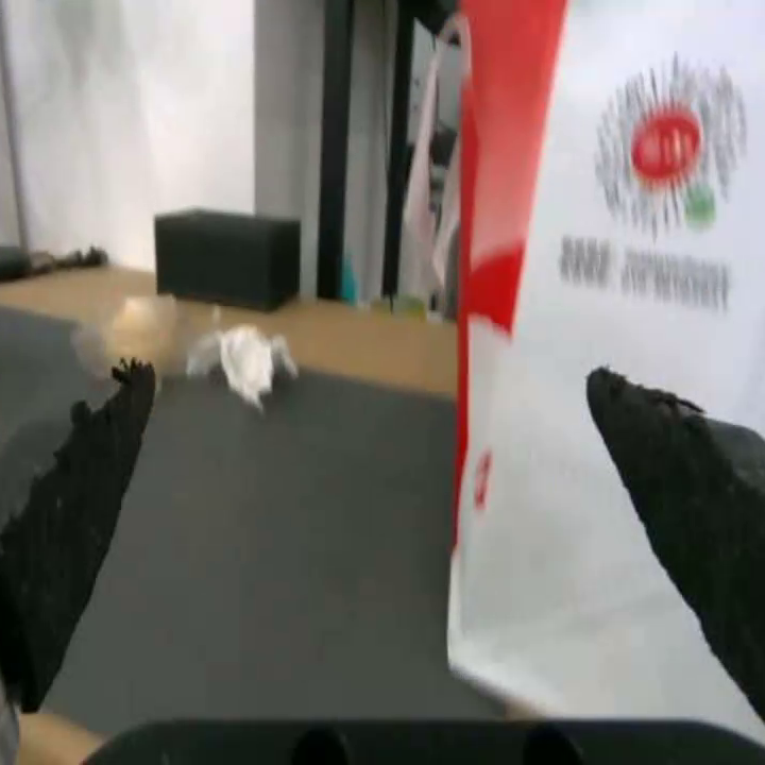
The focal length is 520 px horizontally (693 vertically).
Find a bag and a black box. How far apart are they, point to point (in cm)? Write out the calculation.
Bag: at (649, 179), depth: about 19.1 cm
Black box: at (227, 258), depth: about 77.3 cm
Gap in the image plane: about 28.2 cm
Depth gap = 77.3 - 19.1 = 58.2 cm
Straight-line distance = sqrt(gap in the image plane^2 + depth gap^2) = sqrt(28.2^2 + 58.2^2) = 64.7 cm
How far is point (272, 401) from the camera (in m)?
0.512
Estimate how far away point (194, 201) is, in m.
0.918
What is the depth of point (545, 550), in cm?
22.5
